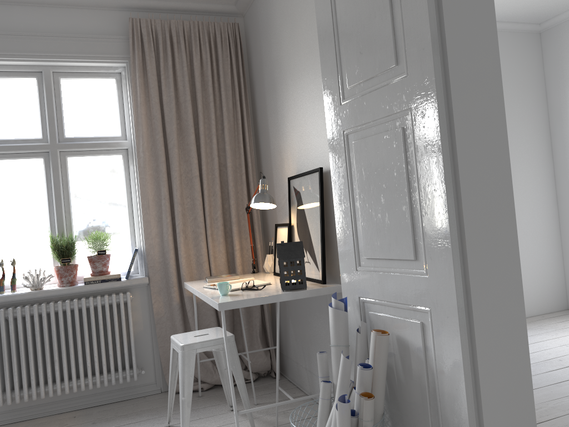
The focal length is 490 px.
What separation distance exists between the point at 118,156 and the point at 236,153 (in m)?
0.85

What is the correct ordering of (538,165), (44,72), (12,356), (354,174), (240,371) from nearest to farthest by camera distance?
(354,174)
(240,371)
(12,356)
(44,72)
(538,165)

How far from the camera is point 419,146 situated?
1739mm

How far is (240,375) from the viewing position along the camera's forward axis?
268cm

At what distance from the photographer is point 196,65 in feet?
11.7

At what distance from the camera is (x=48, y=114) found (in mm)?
3398

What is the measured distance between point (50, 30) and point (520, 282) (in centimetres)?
328

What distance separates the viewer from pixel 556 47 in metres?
4.71

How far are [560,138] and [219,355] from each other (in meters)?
3.87

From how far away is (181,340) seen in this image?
2689 millimetres

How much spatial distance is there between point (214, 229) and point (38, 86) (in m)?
1.57

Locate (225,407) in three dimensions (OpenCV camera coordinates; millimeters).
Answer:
(-366, 1221, 3081)

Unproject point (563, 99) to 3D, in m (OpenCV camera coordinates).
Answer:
(2.65, -1.06, 4.68)

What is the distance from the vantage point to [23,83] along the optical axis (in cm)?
340

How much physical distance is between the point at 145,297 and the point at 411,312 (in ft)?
7.25

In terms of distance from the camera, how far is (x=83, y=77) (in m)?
3.51

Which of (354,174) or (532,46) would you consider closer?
(354,174)

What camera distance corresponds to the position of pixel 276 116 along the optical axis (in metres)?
3.31

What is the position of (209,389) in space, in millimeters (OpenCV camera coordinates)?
(-522, 1242, 3445)

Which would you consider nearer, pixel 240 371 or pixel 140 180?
pixel 240 371

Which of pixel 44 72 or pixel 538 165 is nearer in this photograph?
pixel 44 72

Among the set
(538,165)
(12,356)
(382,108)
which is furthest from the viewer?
(538,165)

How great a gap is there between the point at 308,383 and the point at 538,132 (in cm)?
340
